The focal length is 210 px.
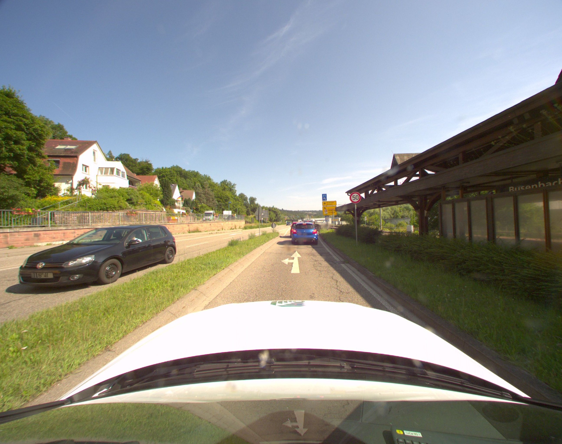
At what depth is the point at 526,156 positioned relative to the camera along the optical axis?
4.45 meters

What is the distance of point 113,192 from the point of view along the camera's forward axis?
2487 centimetres

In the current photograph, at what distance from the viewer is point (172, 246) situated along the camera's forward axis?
8.23 metres

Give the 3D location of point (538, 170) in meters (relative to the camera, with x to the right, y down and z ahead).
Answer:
(6.88, -1.34, 5.70)

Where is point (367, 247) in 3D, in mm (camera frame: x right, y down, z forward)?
(3877, 1248, 9838)

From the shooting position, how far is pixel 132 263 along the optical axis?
5976 mm

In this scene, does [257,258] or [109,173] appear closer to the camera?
[257,258]

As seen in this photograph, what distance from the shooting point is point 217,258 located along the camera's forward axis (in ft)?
22.8

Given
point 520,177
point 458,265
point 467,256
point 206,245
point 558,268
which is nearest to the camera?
point 558,268

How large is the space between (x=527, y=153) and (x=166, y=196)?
69887 millimetres

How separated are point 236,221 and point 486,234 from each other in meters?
37.7

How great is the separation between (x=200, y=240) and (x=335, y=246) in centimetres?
1143

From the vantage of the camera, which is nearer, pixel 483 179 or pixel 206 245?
pixel 483 179

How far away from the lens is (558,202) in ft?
14.4

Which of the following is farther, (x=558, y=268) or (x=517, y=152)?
(x=517, y=152)

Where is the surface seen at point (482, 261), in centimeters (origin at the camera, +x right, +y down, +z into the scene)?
(431, 87, 459)

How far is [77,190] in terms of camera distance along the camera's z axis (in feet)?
78.6

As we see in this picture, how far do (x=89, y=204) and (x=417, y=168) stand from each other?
2945 cm

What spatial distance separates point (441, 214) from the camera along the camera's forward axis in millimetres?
7685

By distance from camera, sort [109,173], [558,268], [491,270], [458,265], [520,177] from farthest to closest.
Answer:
[109,173], [520,177], [458,265], [491,270], [558,268]

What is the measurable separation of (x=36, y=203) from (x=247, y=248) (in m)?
24.0

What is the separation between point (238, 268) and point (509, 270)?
6356 millimetres

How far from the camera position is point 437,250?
6066mm
